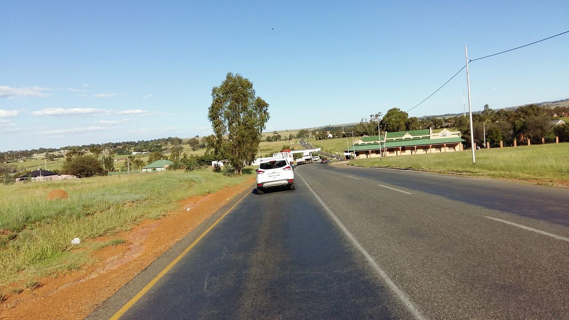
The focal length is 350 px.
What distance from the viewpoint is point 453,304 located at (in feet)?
13.0

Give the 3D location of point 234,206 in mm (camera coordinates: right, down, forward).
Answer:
(-2088, 1958, 14508)

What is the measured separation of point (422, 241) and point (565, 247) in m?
2.17

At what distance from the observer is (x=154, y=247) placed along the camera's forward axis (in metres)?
8.52

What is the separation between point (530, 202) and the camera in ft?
32.4

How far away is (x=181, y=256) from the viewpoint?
7.19m

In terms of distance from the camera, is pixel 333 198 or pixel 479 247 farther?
pixel 333 198

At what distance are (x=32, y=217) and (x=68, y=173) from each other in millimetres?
69541

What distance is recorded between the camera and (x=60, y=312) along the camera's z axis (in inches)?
194

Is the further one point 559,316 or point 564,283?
point 564,283

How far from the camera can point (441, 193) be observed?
13.3 m

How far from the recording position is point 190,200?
18766mm

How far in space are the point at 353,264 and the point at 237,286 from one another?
1868mm

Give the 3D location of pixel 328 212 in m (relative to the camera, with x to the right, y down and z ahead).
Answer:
(1.38, 1.64, 10.84)

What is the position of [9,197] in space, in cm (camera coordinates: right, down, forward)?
(-1303, 178, 1647)

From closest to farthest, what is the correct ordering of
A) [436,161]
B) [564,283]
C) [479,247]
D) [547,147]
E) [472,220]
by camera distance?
1. [564,283]
2. [479,247]
3. [472,220]
4. [436,161]
5. [547,147]

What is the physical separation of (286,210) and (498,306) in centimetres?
854

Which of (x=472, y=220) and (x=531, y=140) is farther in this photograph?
(x=531, y=140)

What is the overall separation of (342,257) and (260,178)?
38.9 ft

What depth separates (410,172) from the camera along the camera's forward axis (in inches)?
1126

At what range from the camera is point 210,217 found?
1233 cm

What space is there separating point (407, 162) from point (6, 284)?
42.2 meters

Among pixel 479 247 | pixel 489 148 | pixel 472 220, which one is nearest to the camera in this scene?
pixel 479 247
